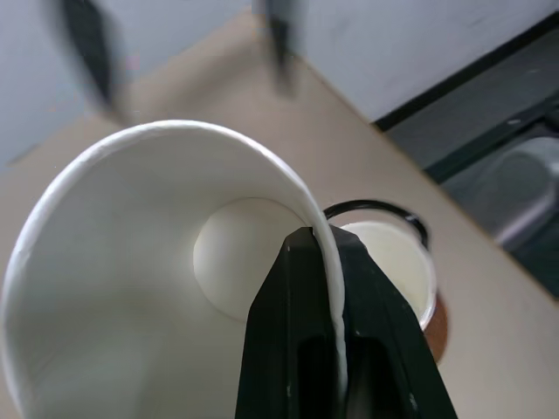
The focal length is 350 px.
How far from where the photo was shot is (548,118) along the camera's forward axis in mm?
882

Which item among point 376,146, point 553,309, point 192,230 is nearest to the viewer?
point 192,230

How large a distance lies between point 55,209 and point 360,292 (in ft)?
0.19

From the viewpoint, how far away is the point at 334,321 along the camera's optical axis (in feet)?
0.20

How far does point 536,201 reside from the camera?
39.0 centimetres

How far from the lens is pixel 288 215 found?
4.73 inches

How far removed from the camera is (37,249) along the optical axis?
6.5 centimetres

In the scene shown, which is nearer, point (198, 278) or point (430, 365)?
point (430, 365)

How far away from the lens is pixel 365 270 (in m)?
0.07

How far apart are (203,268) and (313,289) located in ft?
0.26

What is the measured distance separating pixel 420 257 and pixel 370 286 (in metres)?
0.14

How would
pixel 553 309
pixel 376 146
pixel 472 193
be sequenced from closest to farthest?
pixel 553 309 → pixel 376 146 → pixel 472 193

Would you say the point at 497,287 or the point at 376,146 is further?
the point at 376,146

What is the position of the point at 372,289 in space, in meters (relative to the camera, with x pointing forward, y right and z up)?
(0.065, 0.017, -0.015)

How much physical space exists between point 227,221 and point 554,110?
1.09m

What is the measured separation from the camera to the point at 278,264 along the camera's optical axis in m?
0.07

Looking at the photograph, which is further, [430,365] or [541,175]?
[541,175]

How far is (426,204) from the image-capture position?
311 mm

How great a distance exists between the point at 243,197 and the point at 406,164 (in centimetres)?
25.4

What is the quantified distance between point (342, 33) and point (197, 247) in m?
0.86

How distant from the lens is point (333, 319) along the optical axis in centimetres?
6.1

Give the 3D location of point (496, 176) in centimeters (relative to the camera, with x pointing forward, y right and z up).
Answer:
(42.0, 26.7, 4.4)

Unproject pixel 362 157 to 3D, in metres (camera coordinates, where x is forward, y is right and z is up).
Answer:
(0.353, 0.084, 0.056)
